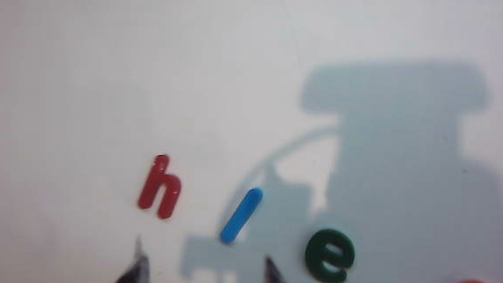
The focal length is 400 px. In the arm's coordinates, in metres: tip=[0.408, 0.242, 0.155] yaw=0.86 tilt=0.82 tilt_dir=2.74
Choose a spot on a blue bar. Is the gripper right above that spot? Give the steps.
Blue bar: pixel (255, 195)
Going straight down, the gripper lands at: (294, 233)
Offset right in the image ≈ -0.020 m
Offset up in the image ≈ 0.019 m
Image right, in the arm's axes = (cos(yaw), sin(yaw)) = (cos(0.86), sin(0.86)) = (0.652, 0.758)
Image up, in the arm's axes = (-sin(yaw), cos(yaw)) = (-0.758, 0.652)
Move = offset right × image right + offset up × image up = -0.020 × (0.652, 0.758) + 0.019 × (-0.758, 0.652) = (-0.027, -0.003) m
Goal = tip + move = (0.408, 0.242) + (-0.027, -0.003) = (0.381, 0.239) m
Distance to move = √((-0.027)² + (-0.003)²) = 0.027 m
Lined up (within 0.02 m)? 0.027 ≥ 0.02, so no
